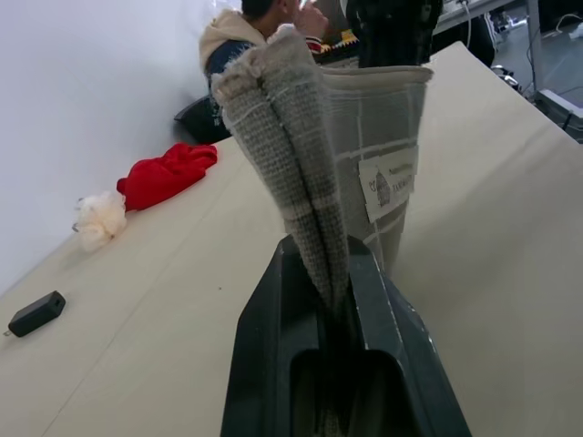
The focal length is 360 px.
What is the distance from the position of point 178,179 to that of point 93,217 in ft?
0.509

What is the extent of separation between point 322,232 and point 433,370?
0.029m

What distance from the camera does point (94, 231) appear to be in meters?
0.565

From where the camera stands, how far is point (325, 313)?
0.064 meters

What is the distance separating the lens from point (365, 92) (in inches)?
4.97

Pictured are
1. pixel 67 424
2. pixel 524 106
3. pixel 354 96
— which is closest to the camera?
pixel 354 96

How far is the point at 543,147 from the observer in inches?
11.42

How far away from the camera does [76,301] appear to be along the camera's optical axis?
444 mm

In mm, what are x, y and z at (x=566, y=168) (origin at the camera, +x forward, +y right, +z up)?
(257, 201, 37)

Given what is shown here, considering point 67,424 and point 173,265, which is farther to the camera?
point 173,265

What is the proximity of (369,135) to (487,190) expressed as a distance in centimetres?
18.5

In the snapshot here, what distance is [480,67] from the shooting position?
1.672ft

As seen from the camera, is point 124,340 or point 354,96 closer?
point 354,96

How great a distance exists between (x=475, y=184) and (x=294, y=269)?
27.0 centimetres

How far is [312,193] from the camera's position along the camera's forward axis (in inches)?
2.43

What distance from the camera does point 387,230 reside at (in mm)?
166

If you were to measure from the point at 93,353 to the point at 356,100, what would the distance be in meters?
0.336

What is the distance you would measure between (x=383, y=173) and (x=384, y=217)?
2.1 cm

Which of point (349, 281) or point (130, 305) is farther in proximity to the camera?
point (130, 305)

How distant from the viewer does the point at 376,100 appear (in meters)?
0.133

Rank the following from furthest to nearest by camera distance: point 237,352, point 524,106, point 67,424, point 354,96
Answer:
point 524,106 → point 67,424 → point 354,96 → point 237,352

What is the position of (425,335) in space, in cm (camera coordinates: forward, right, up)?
(6.0, 2.3, -2.0)

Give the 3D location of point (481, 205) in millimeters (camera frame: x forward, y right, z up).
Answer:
(264, 142, 11)
